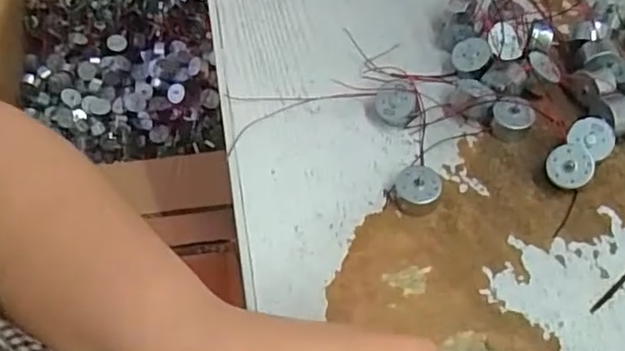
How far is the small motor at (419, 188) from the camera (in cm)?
31.8
